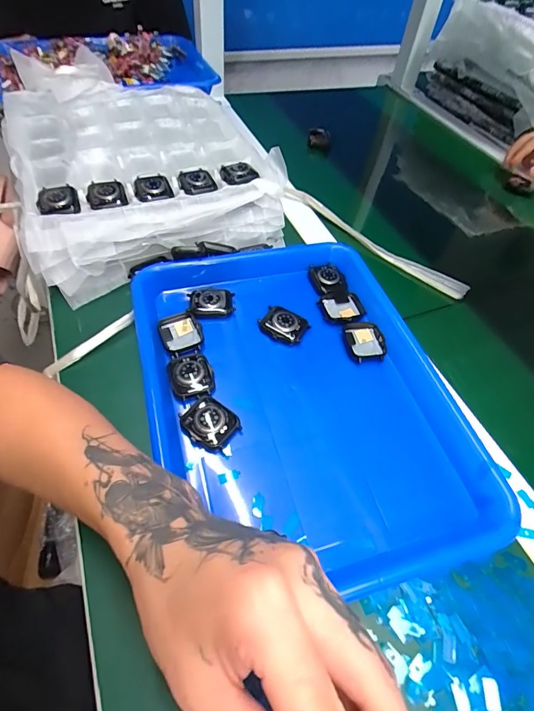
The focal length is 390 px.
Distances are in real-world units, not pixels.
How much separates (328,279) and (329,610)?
0.338 m

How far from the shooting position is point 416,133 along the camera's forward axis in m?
0.810

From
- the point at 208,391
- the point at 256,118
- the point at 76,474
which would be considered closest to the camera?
the point at 76,474

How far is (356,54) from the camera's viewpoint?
1242 millimetres

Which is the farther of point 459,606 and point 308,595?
point 459,606

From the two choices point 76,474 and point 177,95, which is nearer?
point 76,474

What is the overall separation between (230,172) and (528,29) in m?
0.566

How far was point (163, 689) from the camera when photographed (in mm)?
231

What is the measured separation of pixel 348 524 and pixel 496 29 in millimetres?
818

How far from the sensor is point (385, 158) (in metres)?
0.926

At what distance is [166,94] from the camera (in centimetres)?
52.8

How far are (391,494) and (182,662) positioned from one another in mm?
204

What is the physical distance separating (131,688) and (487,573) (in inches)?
9.76

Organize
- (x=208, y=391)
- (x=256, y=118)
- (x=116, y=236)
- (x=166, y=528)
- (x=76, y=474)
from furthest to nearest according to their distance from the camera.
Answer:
(x=256, y=118)
(x=116, y=236)
(x=208, y=391)
(x=76, y=474)
(x=166, y=528)

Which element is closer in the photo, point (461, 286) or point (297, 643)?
point (297, 643)

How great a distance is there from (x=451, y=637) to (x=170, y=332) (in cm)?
32.6

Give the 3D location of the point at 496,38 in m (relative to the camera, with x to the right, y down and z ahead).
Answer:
(0.384, -0.530, 0.646)

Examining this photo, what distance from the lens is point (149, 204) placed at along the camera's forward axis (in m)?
0.403

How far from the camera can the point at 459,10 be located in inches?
26.75

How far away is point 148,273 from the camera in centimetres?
39.7

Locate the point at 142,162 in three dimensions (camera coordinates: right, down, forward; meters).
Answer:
(-0.152, -0.236, 0.472)

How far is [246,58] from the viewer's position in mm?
1121

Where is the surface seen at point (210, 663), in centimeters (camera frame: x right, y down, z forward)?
(-2.2, 11.9, 14.9)
